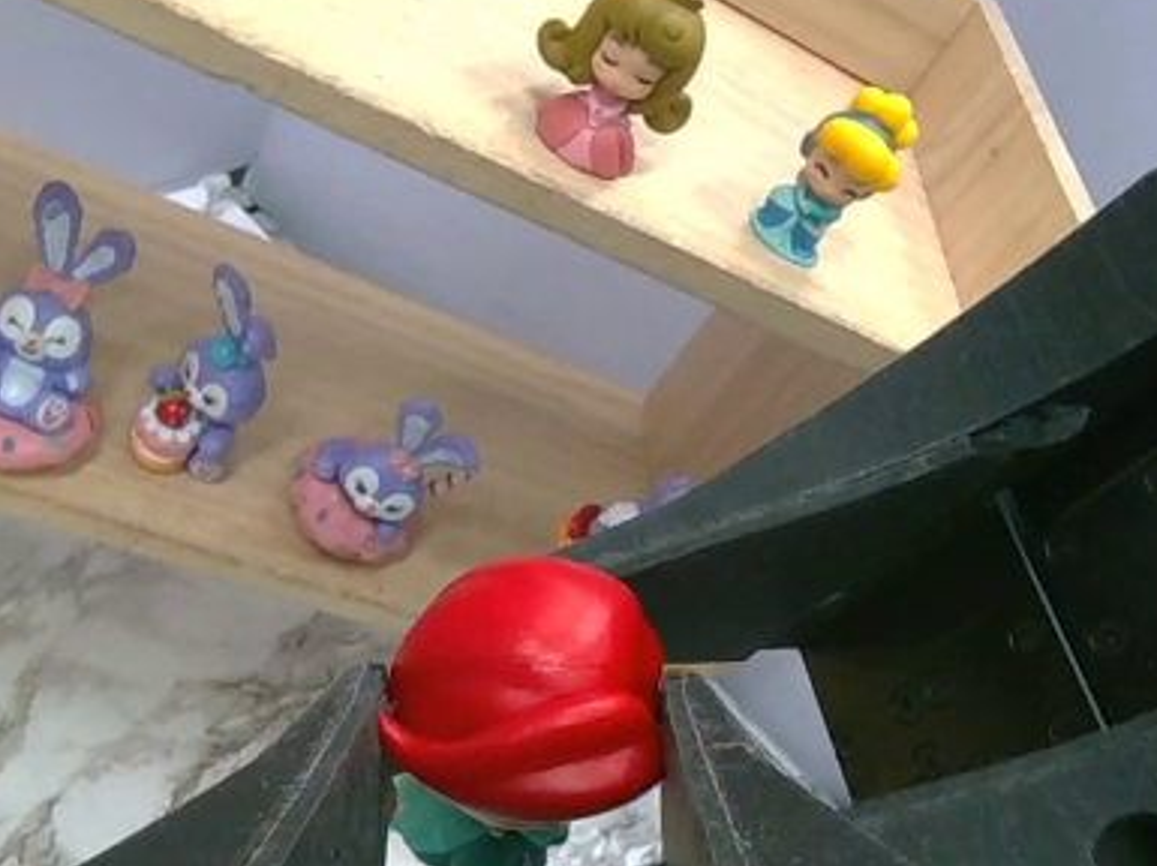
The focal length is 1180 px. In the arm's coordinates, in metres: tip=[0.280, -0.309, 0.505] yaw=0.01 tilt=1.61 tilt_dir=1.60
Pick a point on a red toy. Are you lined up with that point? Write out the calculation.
Red toy: at (521, 714)
Spot straight below the gripper: (528, 695)
Gap right in the picture: about -0.006 m
Gap up in the picture: about -0.012 m
Picture right, in the arm's axes = (cos(yaw), sin(yaw)) = (cos(0.01), sin(0.01)) = (1.000, 0.010)
Picture up, in the arm's axes = (-sin(yaw), cos(yaw)) = (-0.010, 1.000)
Move = gap right * picture right + gap up * picture up = -0.006 * (1.000, 0.010) + (-0.012) * (-0.010, 1.000) = (-0.006, -0.012) m
Goal = tip + move = (0.280, -0.309) + (-0.006, -0.012) = (0.274, -0.321) m
Length of the move = sqrt((-0.006)^2 + (-0.012)^2) = 0.013 m
Lined up (within 0.02 m)? 0.013 < 0.02, so yes
